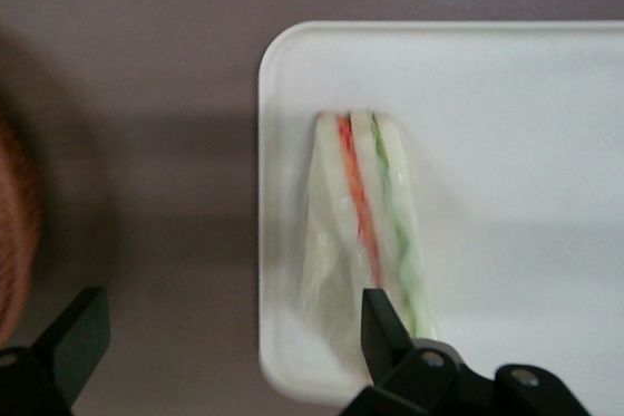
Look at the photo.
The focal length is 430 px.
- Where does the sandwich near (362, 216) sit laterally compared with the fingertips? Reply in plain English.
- Best guess: 6.7cm to the right.
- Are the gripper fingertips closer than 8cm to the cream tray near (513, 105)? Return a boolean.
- false
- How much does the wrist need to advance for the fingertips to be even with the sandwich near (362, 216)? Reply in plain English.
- Approximately 9.3cm.
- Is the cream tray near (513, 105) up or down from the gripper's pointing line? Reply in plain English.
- The gripper should go up.
